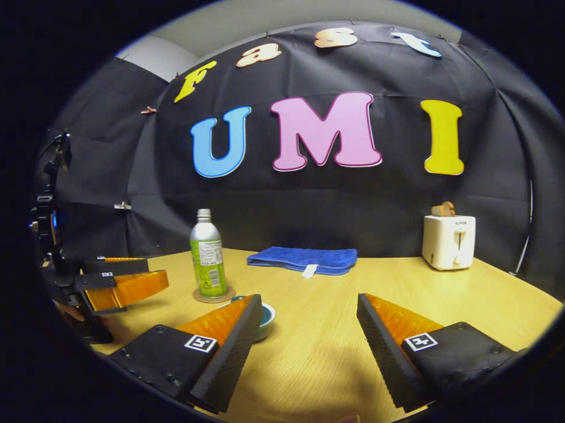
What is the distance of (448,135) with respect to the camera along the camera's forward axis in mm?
378

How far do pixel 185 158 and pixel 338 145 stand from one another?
0.754 meters

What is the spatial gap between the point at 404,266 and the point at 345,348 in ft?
1.332

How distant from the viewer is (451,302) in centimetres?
18.7

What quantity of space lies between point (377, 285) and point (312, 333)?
226mm

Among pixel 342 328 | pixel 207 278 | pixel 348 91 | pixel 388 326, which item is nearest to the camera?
pixel 388 326

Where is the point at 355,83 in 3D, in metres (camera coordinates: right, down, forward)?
(0.237, -0.531, 0.495)

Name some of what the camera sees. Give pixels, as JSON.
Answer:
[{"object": "blue-lidded white teacup", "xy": [265, 314]}]

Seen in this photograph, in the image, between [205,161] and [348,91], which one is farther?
[205,161]

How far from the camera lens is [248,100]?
0.677m

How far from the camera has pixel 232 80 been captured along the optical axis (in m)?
0.700

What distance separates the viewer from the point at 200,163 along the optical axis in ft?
2.674

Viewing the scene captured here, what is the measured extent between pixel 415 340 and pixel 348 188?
57.9 centimetres

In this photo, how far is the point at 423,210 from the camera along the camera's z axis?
48.8 cm

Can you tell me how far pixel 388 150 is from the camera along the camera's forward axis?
19.64 inches

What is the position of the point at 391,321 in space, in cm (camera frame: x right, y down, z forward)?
(6.4, 7.8, 8.3)

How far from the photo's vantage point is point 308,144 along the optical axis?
0.610 m

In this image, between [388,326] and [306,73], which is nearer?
[388,326]
